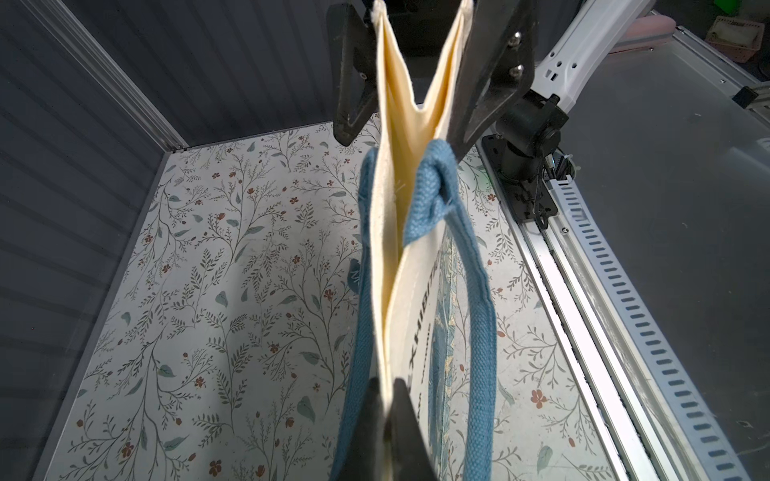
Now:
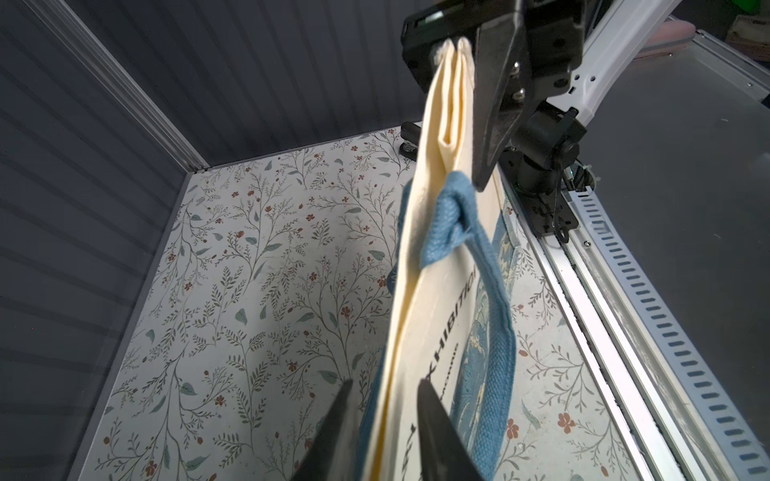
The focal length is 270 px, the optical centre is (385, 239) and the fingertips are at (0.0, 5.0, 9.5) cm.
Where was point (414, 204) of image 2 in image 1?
[381, 172]
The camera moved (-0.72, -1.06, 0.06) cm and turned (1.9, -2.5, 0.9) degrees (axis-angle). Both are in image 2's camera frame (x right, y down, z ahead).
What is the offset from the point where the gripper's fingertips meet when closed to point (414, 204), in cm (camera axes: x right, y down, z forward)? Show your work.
Same point in image 1: (381, 172)
Lens distortion: small, but non-square pixels can throw off triangulation
Depth: about 10.2 cm
Right of the camera = (x - centre x) * depth / focal length = (414 - 385) * 10.2 / 270 = 1.1 cm
Down from the camera = (y - centre y) * depth / focal length = (204 - 239) * 10.2 / 270 = -1.3 cm
Offset = (right, down, depth) - fingertips = (1.1, -1.3, 10.2) - (0.0, 5.0, 9.5) = (1.1, -6.3, 0.7) cm
Would the fingertips close on that exact spot? no
